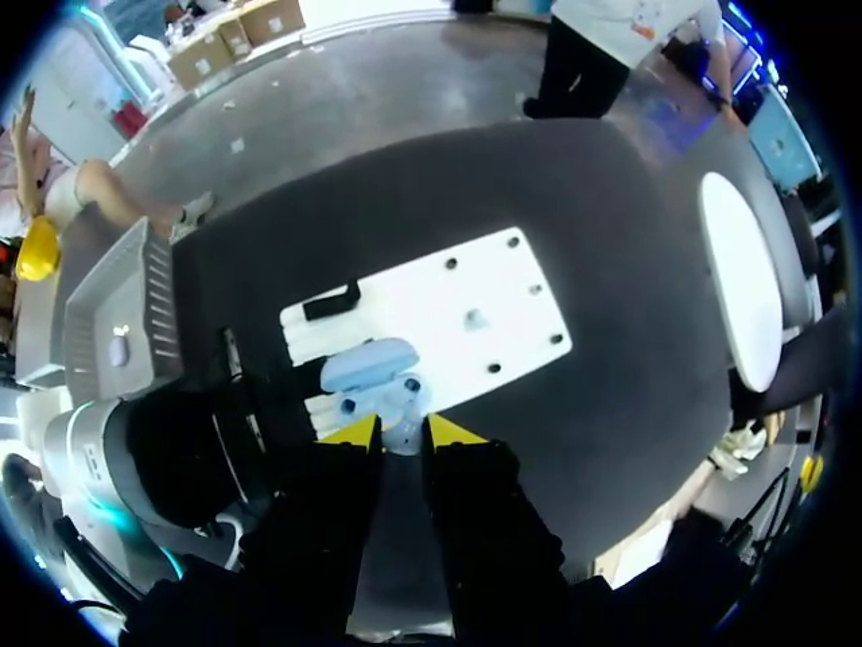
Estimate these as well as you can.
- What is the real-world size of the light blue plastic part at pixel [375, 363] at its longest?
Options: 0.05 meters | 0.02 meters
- 0.05 meters
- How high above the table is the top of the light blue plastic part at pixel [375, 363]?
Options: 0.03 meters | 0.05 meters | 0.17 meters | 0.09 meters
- 0.17 meters
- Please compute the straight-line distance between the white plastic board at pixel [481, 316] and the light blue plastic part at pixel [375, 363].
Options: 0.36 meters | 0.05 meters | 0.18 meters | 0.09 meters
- 0.18 meters
